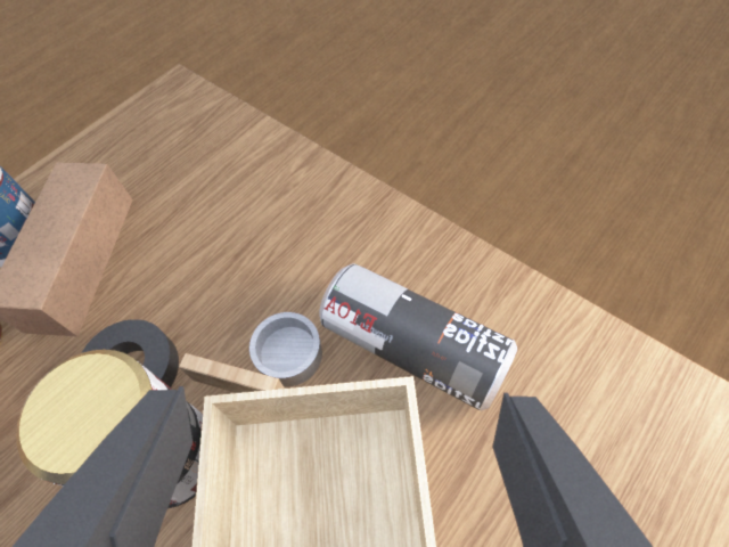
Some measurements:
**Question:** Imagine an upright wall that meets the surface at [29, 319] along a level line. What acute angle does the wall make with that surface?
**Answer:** Roughly 0°

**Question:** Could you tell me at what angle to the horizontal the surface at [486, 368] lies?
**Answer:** Roughly 20°

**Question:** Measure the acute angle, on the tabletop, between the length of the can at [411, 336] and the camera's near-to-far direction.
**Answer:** Roughly 55°

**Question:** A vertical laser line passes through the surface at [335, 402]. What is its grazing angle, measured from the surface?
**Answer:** Roughly 0°

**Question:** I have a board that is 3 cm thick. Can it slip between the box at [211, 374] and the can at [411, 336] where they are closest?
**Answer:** Yes

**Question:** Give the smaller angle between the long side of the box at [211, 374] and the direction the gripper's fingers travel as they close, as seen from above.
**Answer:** Roughly 16°

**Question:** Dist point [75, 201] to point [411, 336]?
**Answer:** Roughly 29 cm

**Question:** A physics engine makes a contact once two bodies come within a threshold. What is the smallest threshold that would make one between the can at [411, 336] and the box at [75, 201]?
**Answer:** Roughly 20 cm

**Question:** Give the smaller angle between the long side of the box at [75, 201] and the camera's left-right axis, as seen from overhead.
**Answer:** Roughly 85°

